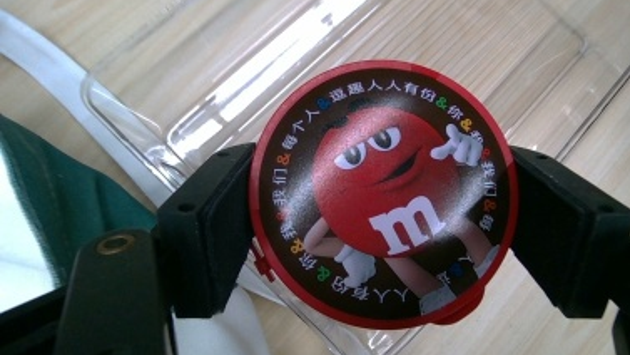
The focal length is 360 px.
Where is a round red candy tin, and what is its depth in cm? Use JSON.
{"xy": [381, 190], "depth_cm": 8.5}
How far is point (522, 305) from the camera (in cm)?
22.4
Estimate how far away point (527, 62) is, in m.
0.249
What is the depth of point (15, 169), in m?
0.126
